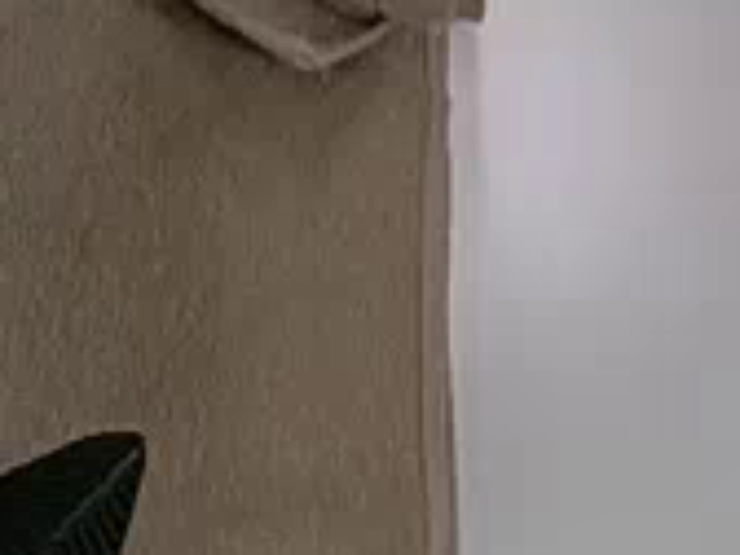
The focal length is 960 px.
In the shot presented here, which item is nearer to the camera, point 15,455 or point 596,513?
point 15,455

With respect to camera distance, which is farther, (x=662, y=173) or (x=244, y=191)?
(x=662, y=173)

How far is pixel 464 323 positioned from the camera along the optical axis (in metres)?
0.342

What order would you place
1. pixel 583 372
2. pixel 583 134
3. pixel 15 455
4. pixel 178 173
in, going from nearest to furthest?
1. pixel 15 455
2. pixel 178 173
3. pixel 583 372
4. pixel 583 134

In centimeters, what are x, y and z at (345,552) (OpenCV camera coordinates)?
(-0.6, 7.7, 28.3)

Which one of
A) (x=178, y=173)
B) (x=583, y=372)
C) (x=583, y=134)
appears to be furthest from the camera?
(x=583, y=134)

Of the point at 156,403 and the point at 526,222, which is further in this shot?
the point at 526,222

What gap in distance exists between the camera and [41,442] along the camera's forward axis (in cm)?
26.6

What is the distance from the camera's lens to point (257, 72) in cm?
32.6

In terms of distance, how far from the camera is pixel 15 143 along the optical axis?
28.8 centimetres

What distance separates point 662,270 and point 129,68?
22.6 centimetres

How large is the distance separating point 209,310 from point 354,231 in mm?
58

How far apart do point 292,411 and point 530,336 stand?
101 millimetres

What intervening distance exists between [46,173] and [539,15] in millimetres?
232

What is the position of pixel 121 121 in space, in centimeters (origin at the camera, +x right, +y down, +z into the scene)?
(-7.5, -4.9, 30.5)

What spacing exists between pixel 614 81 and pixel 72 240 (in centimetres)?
25.4

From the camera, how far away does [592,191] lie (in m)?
0.395

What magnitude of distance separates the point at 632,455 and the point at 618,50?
19.4 cm

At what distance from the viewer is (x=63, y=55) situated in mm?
304

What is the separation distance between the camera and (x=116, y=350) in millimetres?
280

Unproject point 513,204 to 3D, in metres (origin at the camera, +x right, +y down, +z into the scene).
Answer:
(0.057, -0.029, 0.372)

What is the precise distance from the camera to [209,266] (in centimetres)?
30.0

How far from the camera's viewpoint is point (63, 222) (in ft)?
0.940
